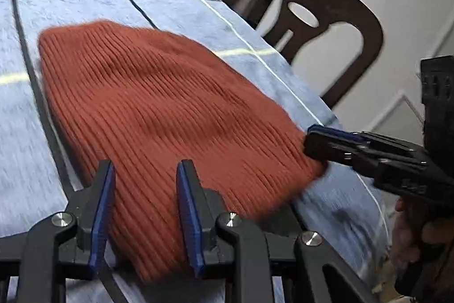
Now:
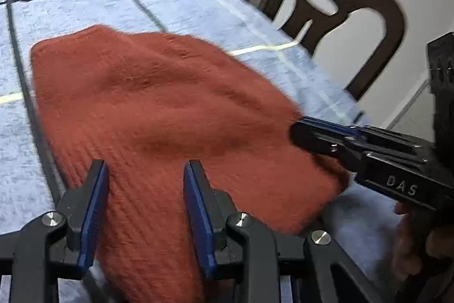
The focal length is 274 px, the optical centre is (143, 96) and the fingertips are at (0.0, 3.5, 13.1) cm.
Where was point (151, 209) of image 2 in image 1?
[148, 181]
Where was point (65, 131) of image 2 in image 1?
[70, 110]
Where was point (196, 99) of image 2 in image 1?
[188, 92]
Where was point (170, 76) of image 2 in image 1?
[165, 70]
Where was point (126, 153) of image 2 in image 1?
[125, 134]
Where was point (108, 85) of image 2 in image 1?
[109, 72]
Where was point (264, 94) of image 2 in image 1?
[247, 93]
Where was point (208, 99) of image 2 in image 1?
[198, 93]
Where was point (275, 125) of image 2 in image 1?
[257, 120]
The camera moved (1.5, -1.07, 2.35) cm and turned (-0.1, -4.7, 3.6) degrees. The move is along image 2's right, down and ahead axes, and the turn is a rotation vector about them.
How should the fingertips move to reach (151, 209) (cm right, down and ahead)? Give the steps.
In image 1: (148, 181)
Lens distortion: too large to triangulate
Depth by eye: about 11.4 cm
Right of the camera: about 0.4 cm
Down from the camera: about 5.0 cm
Offset = (right, down, depth) - fingertips = (0.4, 5.0, 11.4) - (0.0, 3.5, 13.1) = (0.4, 1.5, -1.7) cm
Between the fingers? maybe
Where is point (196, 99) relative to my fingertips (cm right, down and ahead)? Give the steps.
In image 1: (188, 92)
Lens distortion: small
Without the rotation = (188, 92) rotated by (0.1, 4.7, -3.6) degrees = (211, 88)
Disparity in x = 211 - 196 = 15 px
Pixels from centre = 211 - 143 = 68 px
Depth = (focal length * move right - pixels from centre * move ahead) / disparity = (274 * 1.5 - 68 * 2.35) / 15 = (411 - 159.8) / 15 = 251.2 / 15 = 16.7 cm
Right of the camera = (x - centre x) * depth / focal length = (196 - 143) * 16.7 / 274 = 3.2 cm
Down from the camera = (y - centre y) * depth / focal length = (99 - 96) * 16.7 / 274 = 0.2 cm
Offset = (right, down, depth) - fingertips = (3.2, 0.2, 16.7) - (0.0, 3.5, 13.1) = (3.2, -3.3, 3.6) cm
Between the fingers? no
